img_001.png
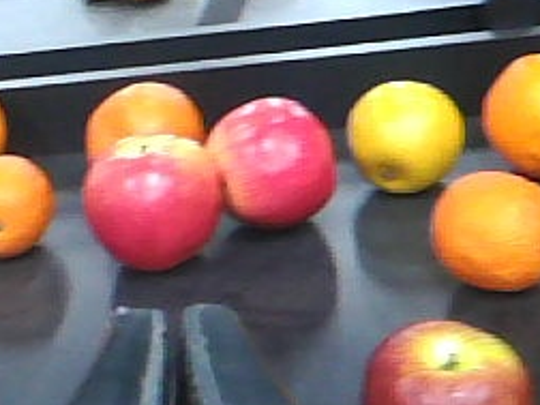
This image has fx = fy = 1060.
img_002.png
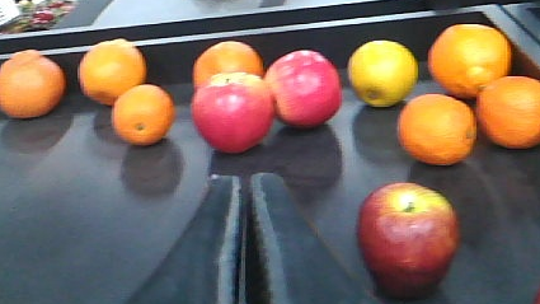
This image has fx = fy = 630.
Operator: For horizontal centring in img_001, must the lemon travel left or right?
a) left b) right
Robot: a
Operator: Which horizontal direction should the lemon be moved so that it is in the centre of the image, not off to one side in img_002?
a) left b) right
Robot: a
